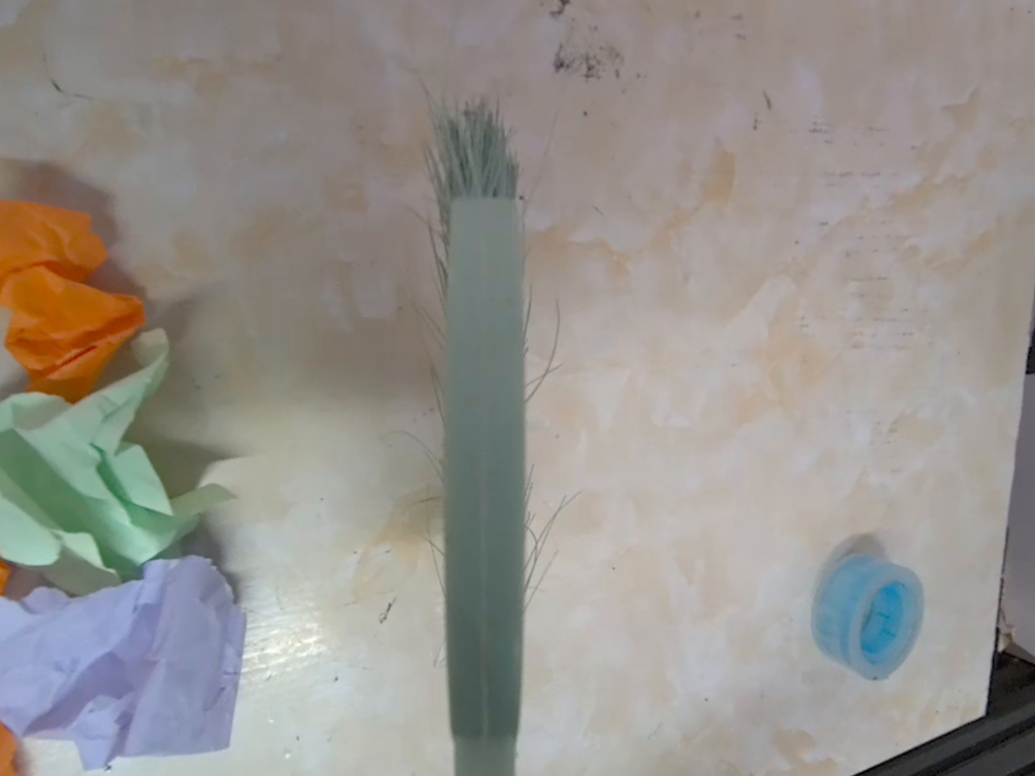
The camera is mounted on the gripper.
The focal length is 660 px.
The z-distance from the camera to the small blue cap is 29.0 centimetres.
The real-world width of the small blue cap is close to 5.1 centimetres.
